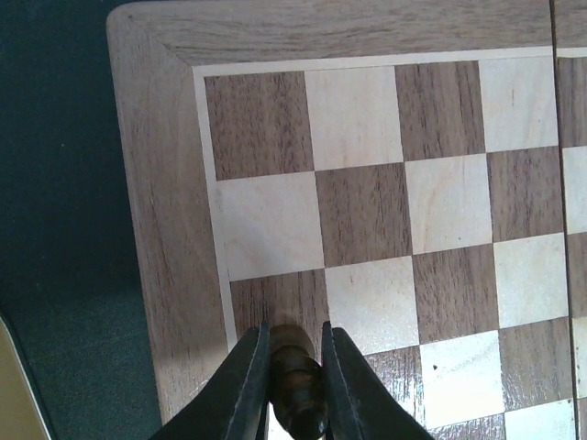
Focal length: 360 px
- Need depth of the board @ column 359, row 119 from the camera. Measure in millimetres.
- 113 millimetres.
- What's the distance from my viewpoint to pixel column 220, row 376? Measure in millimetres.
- 65 millimetres.
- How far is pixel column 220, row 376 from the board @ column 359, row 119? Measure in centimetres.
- 8.4 centimetres.
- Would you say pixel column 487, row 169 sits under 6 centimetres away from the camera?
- No.
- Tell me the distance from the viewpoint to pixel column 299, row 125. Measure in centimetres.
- 11.0 centimetres.
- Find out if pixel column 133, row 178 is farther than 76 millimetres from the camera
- Yes.
